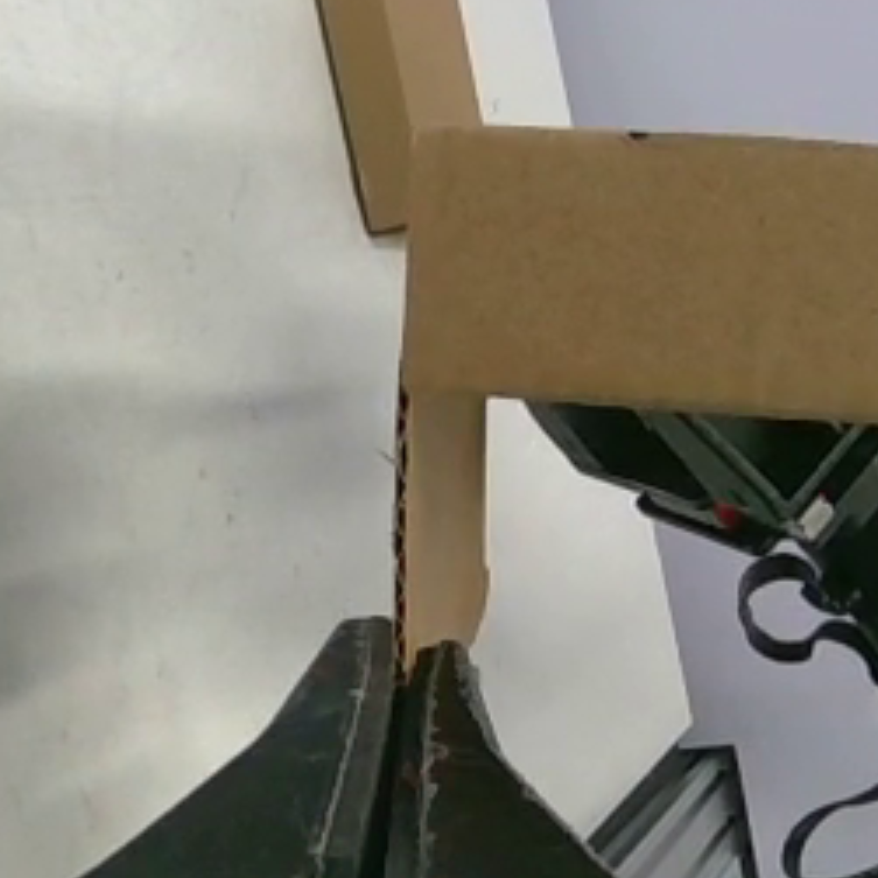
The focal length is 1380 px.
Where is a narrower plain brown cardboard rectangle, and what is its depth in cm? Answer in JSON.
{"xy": [638, 271], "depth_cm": 12.9}
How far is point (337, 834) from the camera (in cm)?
8.9
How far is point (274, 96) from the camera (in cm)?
49.7
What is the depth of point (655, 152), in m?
0.127
